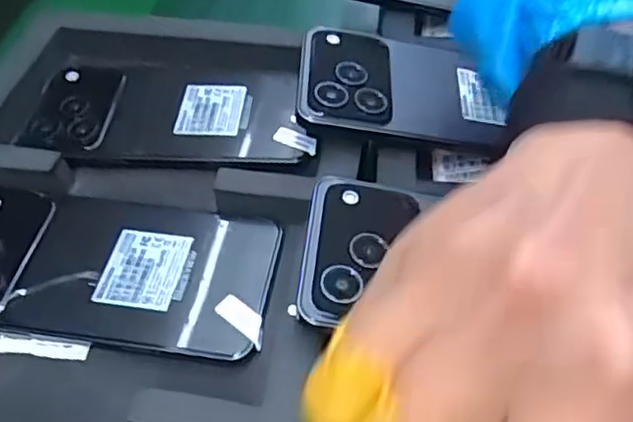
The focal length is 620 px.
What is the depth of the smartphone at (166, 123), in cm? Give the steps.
Edge pixels: (16, 140), (315, 142)
Real span parallel to the image plane ≈ 17.3 cm
Span in the image = √((315 − 16)² + (142 − 140)²) = 299 px
Depth = focal length × real span / span in the image = 620 × 17.3 / 299 = 35.9 cm
